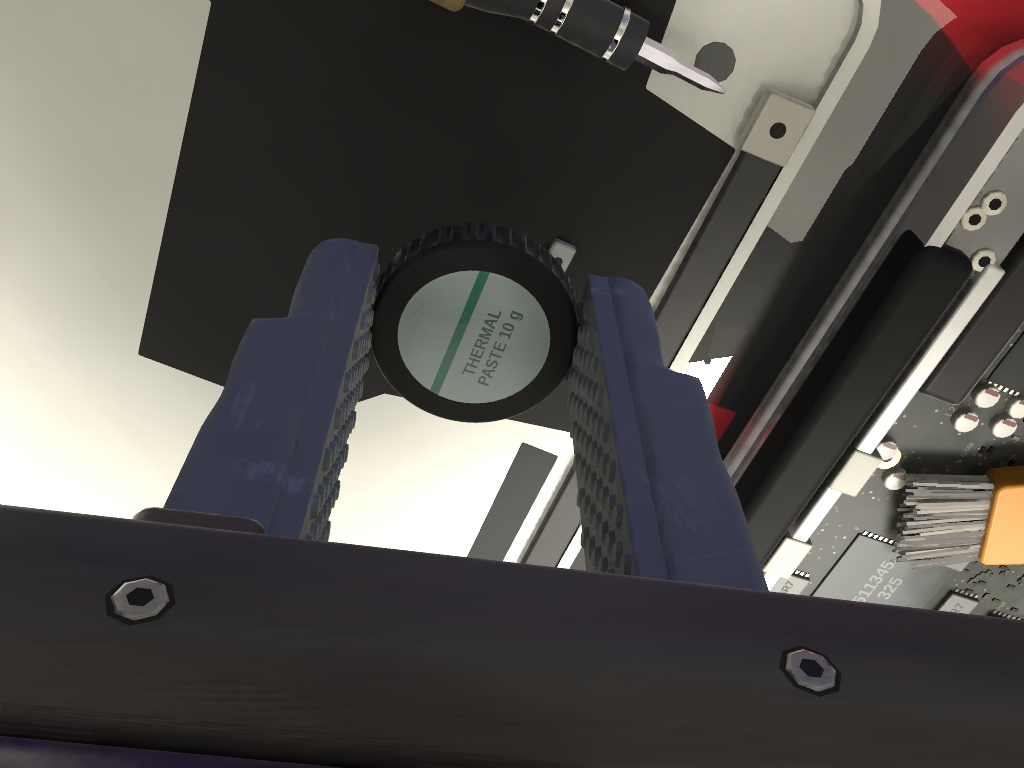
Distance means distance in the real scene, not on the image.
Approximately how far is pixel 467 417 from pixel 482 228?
33mm

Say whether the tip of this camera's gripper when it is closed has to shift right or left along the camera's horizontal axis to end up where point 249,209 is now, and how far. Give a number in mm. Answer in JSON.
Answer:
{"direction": "left", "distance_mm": 47}

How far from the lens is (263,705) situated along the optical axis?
0.207ft

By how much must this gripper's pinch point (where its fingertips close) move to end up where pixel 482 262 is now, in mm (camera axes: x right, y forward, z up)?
(2, -14, 6)

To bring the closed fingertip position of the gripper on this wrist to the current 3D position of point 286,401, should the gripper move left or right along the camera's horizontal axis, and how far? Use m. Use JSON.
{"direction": "left", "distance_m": 0.021}

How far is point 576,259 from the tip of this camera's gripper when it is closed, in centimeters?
4.2

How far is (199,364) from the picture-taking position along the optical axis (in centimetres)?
21.1

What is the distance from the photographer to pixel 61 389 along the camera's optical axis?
215mm

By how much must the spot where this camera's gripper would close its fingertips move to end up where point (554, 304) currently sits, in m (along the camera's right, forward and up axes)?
(0.013, -0.010, 0.000)

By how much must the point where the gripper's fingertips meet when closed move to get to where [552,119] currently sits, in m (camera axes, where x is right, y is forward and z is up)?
(0.014, 0.019, 0.038)

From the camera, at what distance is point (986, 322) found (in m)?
0.184

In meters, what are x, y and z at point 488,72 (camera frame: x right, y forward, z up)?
(-0.004, 0.178, 0.058)

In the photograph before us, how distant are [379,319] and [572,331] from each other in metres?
0.031

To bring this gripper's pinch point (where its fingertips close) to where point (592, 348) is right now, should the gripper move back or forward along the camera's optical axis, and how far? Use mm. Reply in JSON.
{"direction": "back", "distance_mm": 19}

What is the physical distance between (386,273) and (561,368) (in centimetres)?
3.3

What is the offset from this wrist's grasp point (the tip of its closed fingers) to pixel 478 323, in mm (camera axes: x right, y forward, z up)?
(1, -8, -3)

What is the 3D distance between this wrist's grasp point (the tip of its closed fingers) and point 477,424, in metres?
0.061

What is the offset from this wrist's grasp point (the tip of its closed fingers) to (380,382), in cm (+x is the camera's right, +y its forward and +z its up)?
(-2.3, 5.1, -1.2)

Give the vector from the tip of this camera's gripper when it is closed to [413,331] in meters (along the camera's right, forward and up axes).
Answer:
(-0.010, -0.007, -0.004)

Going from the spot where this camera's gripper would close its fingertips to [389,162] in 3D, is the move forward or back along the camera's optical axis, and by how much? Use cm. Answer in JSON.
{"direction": "forward", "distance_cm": 2.3}
